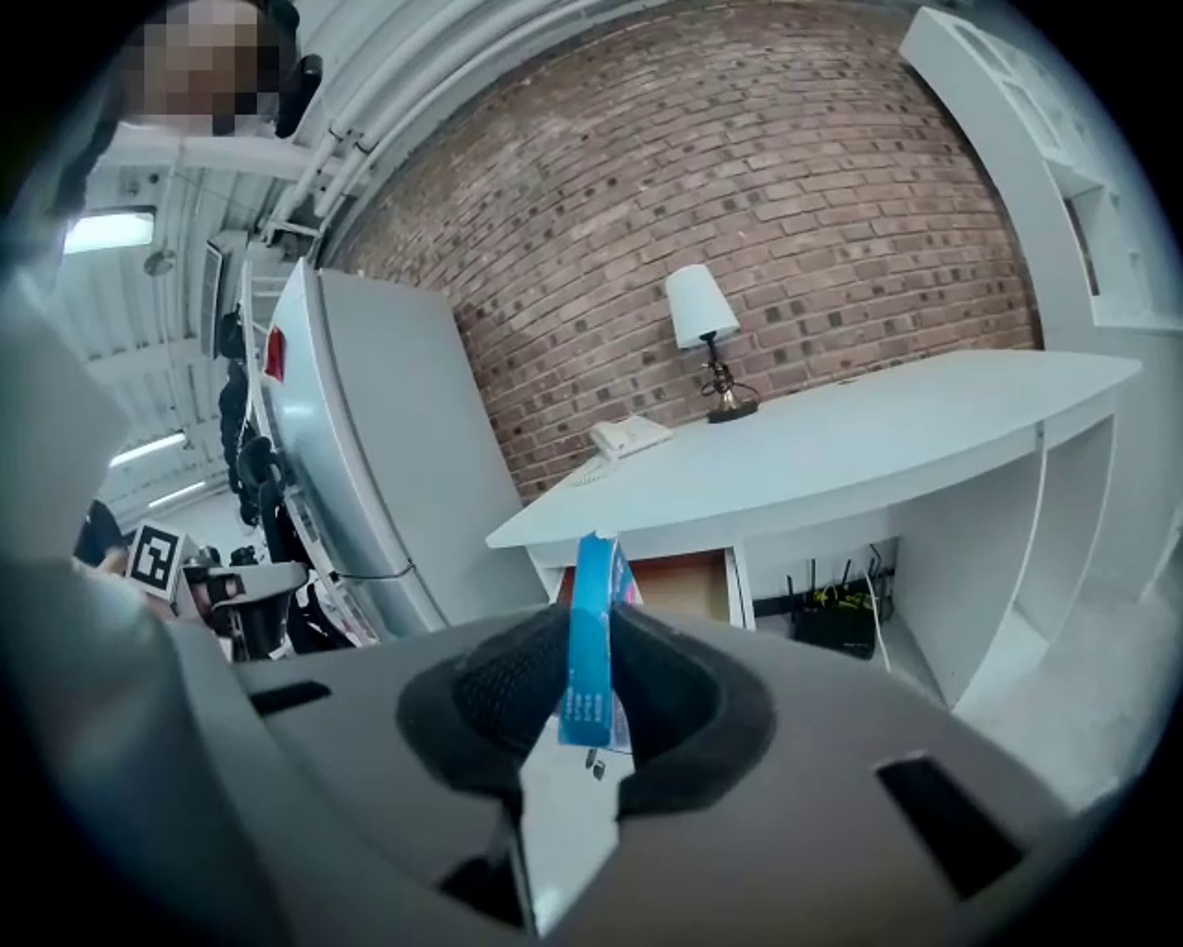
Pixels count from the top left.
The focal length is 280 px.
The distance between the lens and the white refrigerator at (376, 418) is 22.8in.
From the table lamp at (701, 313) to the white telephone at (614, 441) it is 14.1in.
